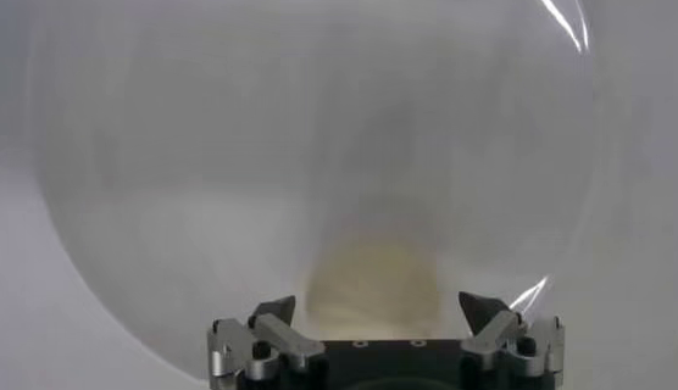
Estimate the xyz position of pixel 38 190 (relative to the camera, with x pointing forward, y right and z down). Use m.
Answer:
(0.223, -0.161, -0.002)

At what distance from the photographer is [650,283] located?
11.41 inches

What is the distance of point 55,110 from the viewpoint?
0.685 feet

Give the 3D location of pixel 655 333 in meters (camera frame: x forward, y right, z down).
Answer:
(0.297, 0.251, 0.109)

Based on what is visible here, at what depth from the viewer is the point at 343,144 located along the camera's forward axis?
24.1 cm

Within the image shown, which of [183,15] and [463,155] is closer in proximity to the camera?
[183,15]

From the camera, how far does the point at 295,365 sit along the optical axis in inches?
5.71

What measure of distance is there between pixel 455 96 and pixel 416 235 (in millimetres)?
89

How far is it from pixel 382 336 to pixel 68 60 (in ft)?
0.75

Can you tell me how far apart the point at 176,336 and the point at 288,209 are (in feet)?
0.32

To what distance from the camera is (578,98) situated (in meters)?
0.24

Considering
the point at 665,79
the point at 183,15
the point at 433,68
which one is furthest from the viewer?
the point at 665,79

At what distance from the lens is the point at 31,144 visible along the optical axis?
0.22 meters

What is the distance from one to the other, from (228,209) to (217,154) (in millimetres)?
32

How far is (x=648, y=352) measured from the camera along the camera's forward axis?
29.9cm

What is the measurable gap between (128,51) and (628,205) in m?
0.33

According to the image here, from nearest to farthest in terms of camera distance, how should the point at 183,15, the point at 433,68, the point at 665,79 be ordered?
the point at 183,15, the point at 433,68, the point at 665,79

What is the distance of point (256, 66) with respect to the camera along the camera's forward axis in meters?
0.23

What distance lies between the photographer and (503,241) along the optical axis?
25.8cm

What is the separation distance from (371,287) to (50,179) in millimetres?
186

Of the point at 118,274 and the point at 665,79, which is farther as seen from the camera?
the point at 665,79

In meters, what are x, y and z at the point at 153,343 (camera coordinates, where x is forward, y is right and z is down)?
(0.235, -0.108, 0.086)
